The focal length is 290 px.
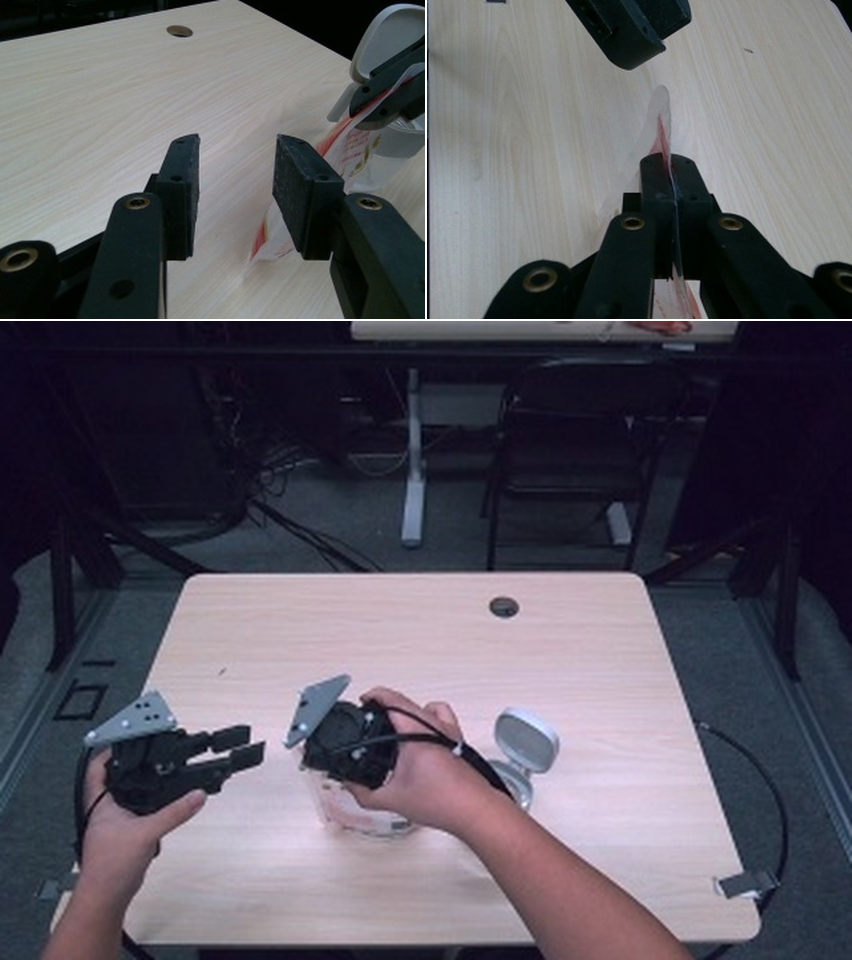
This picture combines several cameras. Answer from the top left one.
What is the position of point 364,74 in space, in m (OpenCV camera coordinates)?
(0.167, -0.093, 0.311)

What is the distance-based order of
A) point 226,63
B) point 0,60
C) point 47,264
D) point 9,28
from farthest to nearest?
point 9,28 > point 226,63 > point 0,60 > point 47,264

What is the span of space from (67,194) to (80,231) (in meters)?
0.043

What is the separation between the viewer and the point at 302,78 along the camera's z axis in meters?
0.503

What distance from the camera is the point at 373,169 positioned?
308 mm

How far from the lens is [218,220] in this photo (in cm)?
28.3

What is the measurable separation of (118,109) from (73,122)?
0.055m

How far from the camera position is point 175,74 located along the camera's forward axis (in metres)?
0.438

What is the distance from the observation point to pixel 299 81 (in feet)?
1.613

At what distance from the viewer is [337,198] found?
0.077 meters

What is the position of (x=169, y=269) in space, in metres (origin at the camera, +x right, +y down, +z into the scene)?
(-0.036, 0.093, 0.244)

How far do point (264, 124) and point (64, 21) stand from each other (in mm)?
1009

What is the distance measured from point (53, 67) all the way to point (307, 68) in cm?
41.7

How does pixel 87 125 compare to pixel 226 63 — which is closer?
pixel 87 125

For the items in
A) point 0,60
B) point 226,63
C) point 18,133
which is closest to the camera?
point 18,133

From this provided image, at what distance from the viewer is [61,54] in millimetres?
422

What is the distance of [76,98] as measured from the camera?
14.35 inches

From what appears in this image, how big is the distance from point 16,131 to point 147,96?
0.157 m

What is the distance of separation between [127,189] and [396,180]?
1.089 feet

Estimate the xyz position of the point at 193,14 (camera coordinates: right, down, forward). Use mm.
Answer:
(-40, -303, 599)

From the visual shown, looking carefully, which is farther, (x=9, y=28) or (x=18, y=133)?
(x=9, y=28)

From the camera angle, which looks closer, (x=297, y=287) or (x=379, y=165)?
(x=297, y=287)

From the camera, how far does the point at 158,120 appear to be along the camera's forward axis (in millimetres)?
364
